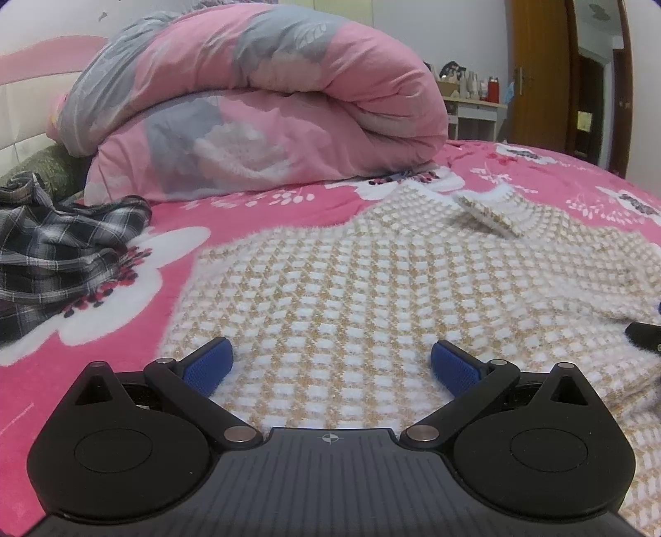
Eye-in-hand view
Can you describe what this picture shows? A cream and tan knitted garment is spread on a bed with a pink floral sheet, in front of a black gripper with blue pads, with a dark checked cloth, a bundled quilt and an open doorway also in view.
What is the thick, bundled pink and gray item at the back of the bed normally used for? Keeping warm in bed
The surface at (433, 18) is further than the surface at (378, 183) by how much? 112.2 cm
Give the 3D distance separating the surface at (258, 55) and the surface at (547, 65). 230.8 cm
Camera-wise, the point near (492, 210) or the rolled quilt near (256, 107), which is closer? The point near (492, 210)
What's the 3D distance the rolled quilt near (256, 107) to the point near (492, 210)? 35.1 cm
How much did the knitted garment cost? The photo doesn't show its price, so I can't tell.
